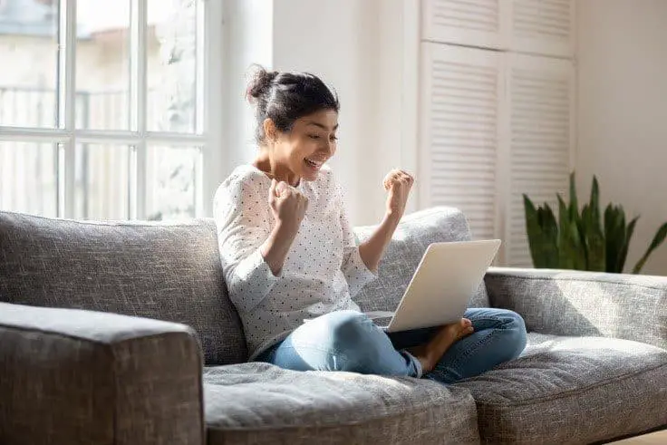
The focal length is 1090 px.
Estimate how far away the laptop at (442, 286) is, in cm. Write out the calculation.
Endpoints: (384, 330), (500, 241)
Actual size ≈ 35.0 cm
Size in the image = √((500 − 384)² + (330 − 241)²) = 146 px
Depth = focal length × actual size / size in the image = 1090 × 35.0 / 146 = 261.3 cm
